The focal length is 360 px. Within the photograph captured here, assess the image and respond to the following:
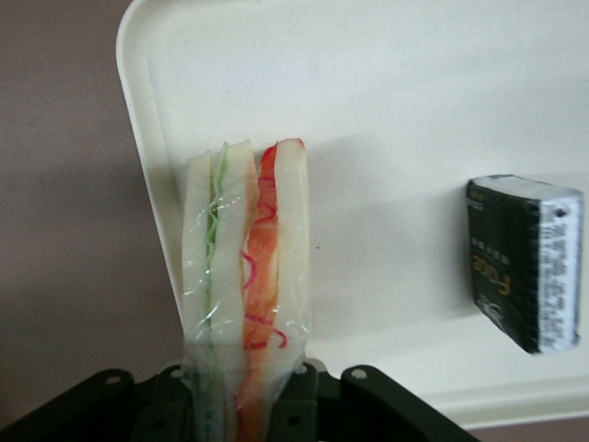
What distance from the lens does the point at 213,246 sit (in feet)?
0.442

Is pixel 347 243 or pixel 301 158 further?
pixel 347 243

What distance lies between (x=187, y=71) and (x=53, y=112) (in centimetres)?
7.5

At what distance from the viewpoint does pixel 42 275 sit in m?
0.209

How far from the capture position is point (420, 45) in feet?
0.572

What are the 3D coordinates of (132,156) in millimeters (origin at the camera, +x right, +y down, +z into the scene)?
(-88, -37, 191)

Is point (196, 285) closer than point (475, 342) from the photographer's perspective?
Yes

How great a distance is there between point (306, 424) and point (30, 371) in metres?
0.229

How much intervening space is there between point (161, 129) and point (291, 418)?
15.5 centimetres

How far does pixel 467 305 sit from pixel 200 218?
0.164m

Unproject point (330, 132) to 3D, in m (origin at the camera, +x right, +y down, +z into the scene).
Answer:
(0.018, -0.049, 0.185)

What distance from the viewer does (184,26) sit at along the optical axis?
17.2cm

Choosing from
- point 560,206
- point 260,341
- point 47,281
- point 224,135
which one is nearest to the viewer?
point 260,341

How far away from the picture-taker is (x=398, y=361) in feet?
0.727

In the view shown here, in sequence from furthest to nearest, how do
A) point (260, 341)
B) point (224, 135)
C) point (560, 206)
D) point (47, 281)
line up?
1. point (47, 281)
2. point (224, 135)
3. point (560, 206)
4. point (260, 341)

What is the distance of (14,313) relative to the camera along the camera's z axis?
216 mm

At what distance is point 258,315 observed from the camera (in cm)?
12.0

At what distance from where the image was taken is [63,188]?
196mm

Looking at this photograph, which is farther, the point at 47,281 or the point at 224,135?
the point at 47,281

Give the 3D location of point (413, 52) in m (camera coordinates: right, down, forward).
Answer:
(0.057, -0.086, 0.175)

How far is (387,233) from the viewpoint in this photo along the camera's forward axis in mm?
200

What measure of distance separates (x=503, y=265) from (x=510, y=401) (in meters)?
0.124

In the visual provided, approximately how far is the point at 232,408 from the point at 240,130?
0.131 metres
